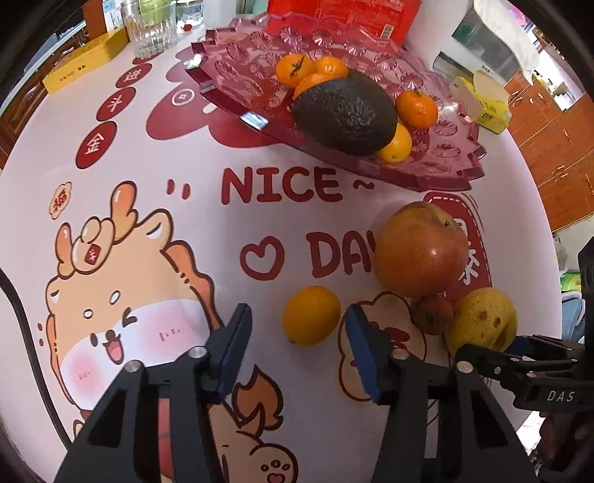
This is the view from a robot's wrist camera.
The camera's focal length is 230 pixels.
Question: Give me the range from the camera to the surface at (400, 385).
(a) 13 cm
(b) 6 cm
(c) 9 cm
Answer: (b) 6 cm

Question: Is it the surface at (351, 104) or the surface at (389, 261) that's closer to the camera?
(a) the surface at (351, 104)
(b) the surface at (389, 261)
Answer: (a) the surface at (351, 104)

Question: Distance of the surface at (193, 357) from the lens?
(a) 7 cm
(b) 4 cm
Answer: (a) 7 cm

Question: How far does the camera sit from the surface at (434, 168)?
(a) 63 cm
(b) 30 cm
(c) 14 cm
Answer: (c) 14 cm

Question: Please estimate how far the surface at (409, 279) lies from the surface at (351, 104).
(a) 16 cm
(b) 25 cm
(c) 11 cm
Answer: (c) 11 cm

Question: How far off is the surface at (303, 390) from whoever took this picture?
(a) 13 cm
(b) 9 cm
(c) 19 cm
(d) 7 cm
Answer: (a) 13 cm

Question: The surface at (193, 357) from the surface at (389, 261), distance?
(a) 12 cm
(b) 23 cm
Answer: (a) 12 cm

Question: Any idea how far the surface at (400, 385) is from the surface at (434, 168)?
(a) 6 cm
(b) 10 cm
(c) 16 cm
(d) 24 cm
Answer: (c) 16 cm

